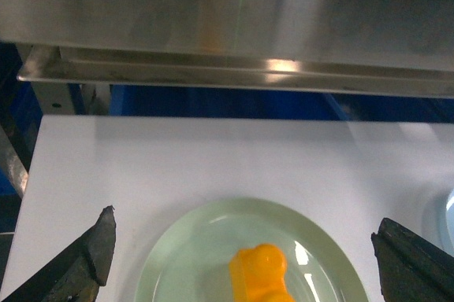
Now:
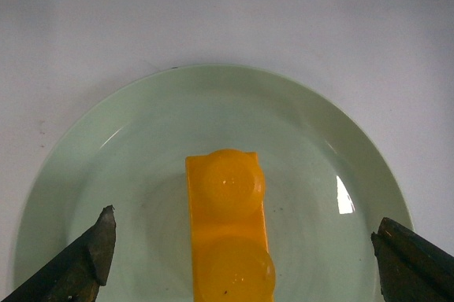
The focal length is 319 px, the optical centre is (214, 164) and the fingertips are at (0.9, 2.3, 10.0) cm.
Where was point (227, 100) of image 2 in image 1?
[249, 218]
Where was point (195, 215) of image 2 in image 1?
[248, 282]
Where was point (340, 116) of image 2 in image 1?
[316, 228]
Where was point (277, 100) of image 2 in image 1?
[279, 218]
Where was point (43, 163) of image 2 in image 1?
[138, 258]
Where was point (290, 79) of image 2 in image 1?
[286, 206]
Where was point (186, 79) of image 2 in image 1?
[226, 206]
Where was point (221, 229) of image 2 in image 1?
[263, 289]
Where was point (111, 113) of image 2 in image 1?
[182, 226]
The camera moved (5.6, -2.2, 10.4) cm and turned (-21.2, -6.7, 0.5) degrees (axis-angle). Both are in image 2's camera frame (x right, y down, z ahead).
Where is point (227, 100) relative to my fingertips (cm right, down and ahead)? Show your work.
Same point in image 1: (249, 218)
Lens distortion: small
Without the rotation = (249, 218) rotated by (21.2, 6.7, -0.5) degrees = (288, 98)
Parallax in x = 288 - 227 = 61 px
Pixels from centre = 288 - 214 = 74 px
Depth = (focal length × move right - pixels from centre × move ahead) / parallax = (319 × 5.6 - 74 × 10.4) / 61 = (1786.4 - 769.6) / 61 = 1016.8 / 61 = 16.7 cm
Right of the camera = (x - centre x) × depth / focal length = (227 - 214) × 16.7 / 319 = 0.7 cm
Down from the camera = (y - centre y) × depth / focal length = (100 - 164) × 16.7 / 319 = -3.4 cm
Offset = (right, down, depth) - fingertips = (0.7, -3.4, 16.7) - (0.9, 2.3, 10.0) = (-0.2, -5.7, 6.7) cm
Would closing now pinch that exact spot? no
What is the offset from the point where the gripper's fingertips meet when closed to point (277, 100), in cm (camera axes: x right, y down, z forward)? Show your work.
Same point in image 1: (279, 218)
Lens distortion: small
Without the rotation = (279, 218) rotated by (21.2, 6.7, -0.5) degrees = (320, 97)
Parallax in x = 320 - 277 = 43 px
Pixels from centre = 320 - 214 = 106 px
Depth = (focal length × move right - pixels from centre × move ahead) / parallax = (319 × 5.6 - 106 × 10.4) / 43 = (1786.4 - 1102.4) / 43 = 684 / 43 = 15.9 cm
Right of the camera = (x - centre x) × depth / focal length = (277 - 214) × 15.9 / 319 = 3.1 cm
Down from the camera = (y - centre y) × depth / focal length = (100 - 164) × 15.9 / 319 = -3.2 cm
Offset = (right, down, depth) - fingertips = (3.1, -3.2, 15.9) - (0.9, 2.3, 10.0) = (2.2, -5.5, 5.9) cm
Would closing now pinch that exact spot? no
